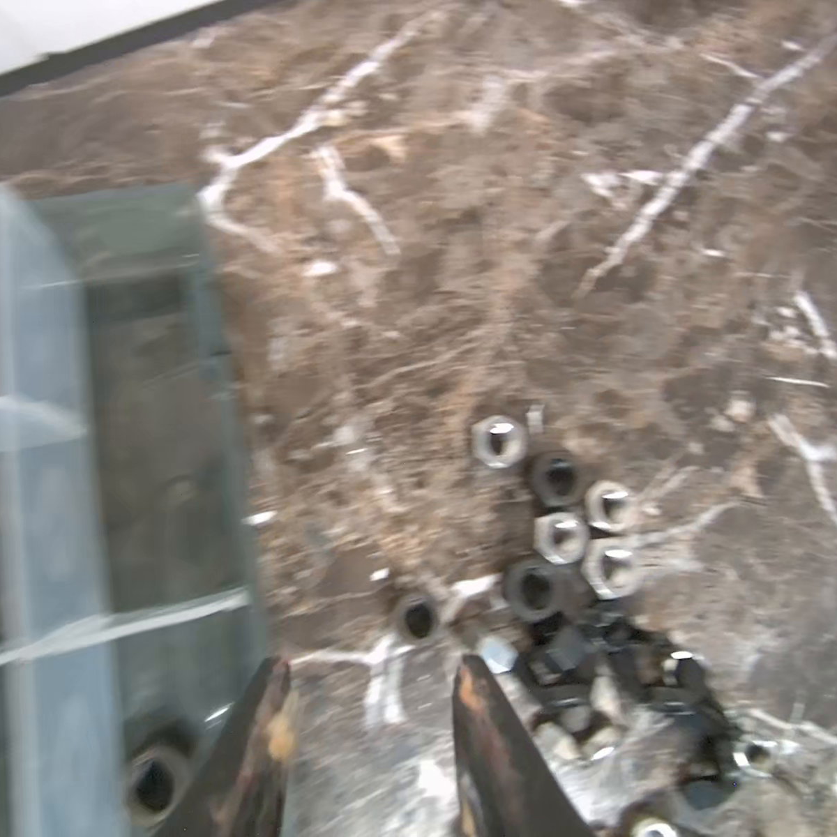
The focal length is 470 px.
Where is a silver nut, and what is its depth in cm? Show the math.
Pixel: (496, 434)
Edge pixels: (471, 441), (526, 441)
Apparent size = 526 - 471 = 55 px
Real size ~ 2.6 cm
Depth = focal length * real size / apparent size = 470 * 2.6 / 55 = 22.2 cm
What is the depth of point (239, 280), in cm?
23.0
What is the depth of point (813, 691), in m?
0.21
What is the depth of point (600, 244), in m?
0.25
